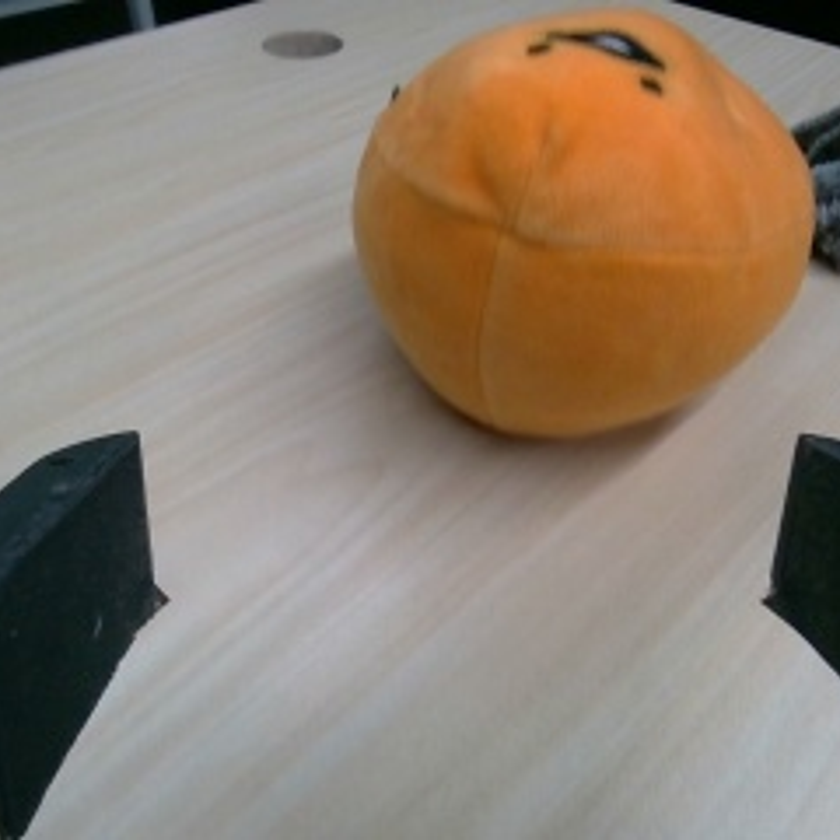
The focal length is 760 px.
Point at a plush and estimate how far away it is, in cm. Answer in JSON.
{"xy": [582, 218], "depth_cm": 16.3}
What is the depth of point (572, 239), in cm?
16.5
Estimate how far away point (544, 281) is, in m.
0.170
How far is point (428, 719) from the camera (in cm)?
17.2
